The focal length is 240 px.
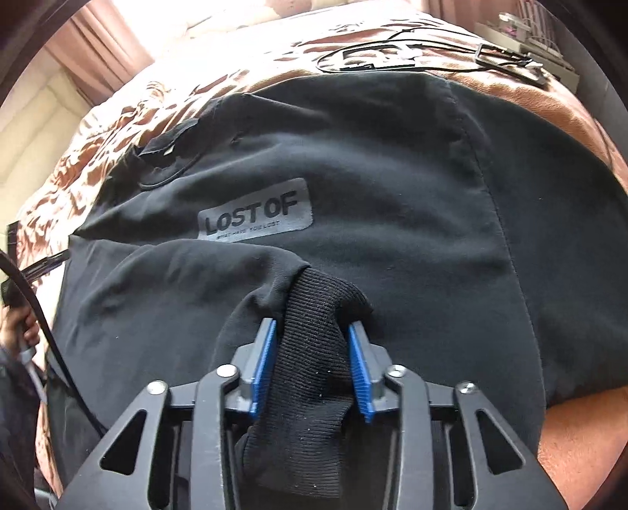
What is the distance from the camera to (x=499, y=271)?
0.115 meters

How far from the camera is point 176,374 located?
0.142 metres

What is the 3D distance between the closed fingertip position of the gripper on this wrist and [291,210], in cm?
9.1

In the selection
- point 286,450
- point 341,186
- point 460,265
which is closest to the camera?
point 286,450

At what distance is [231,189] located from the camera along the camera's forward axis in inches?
7.99

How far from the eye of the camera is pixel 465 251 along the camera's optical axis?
12.6 centimetres

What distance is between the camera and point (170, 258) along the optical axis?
17.7 cm

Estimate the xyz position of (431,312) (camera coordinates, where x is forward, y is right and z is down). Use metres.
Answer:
(0.120, 0.066, 0.027)

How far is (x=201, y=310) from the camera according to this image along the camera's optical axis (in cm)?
16.0

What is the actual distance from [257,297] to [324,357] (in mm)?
46

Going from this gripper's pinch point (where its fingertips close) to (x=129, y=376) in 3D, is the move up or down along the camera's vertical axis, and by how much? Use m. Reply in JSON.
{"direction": "down", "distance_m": 0.059}

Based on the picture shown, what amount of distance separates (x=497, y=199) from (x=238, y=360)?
0.600 feet

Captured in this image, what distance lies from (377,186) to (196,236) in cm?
15.7

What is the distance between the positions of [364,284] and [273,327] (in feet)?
0.199

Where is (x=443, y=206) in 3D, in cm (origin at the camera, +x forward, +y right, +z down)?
(14.3, 8.9, -3.7)

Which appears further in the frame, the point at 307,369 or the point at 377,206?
the point at 377,206

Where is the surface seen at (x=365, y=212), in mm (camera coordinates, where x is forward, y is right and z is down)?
(160, 38, -34)

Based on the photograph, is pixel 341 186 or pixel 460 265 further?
pixel 341 186

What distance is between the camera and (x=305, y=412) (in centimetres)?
9.7

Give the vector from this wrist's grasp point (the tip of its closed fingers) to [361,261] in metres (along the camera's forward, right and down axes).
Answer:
(0.019, 0.031, -0.038)

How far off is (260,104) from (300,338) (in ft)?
0.759

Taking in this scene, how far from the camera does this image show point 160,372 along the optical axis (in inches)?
5.80

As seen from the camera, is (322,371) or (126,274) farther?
(126,274)

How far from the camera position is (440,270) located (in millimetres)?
127

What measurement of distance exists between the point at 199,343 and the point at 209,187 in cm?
13.9

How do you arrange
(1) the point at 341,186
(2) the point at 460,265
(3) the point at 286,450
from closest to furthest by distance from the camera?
(3) the point at 286,450, (2) the point at 460,265, (1) the point at 341,186

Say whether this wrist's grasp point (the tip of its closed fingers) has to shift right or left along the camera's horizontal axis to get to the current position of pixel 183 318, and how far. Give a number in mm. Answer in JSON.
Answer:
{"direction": "left", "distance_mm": 93}
